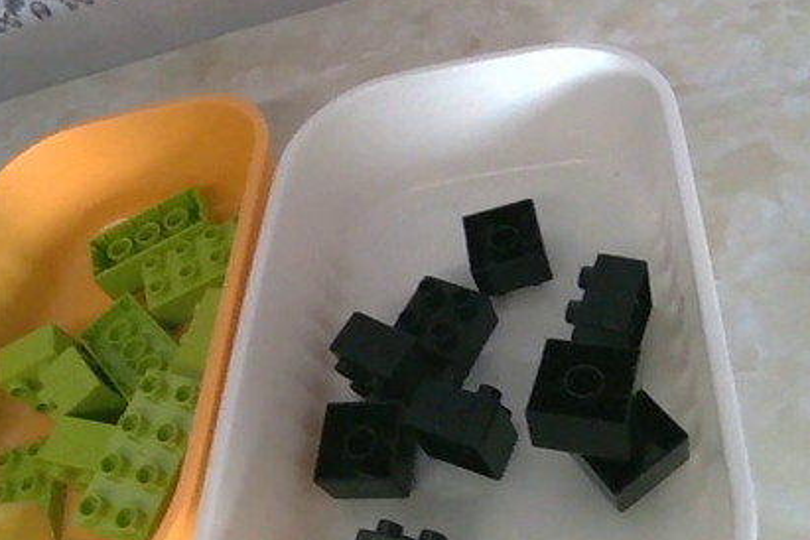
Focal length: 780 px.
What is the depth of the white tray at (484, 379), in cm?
25.3
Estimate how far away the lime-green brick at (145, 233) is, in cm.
39.6
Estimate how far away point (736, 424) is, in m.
0.210
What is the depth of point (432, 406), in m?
0.277
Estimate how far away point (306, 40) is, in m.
0.499
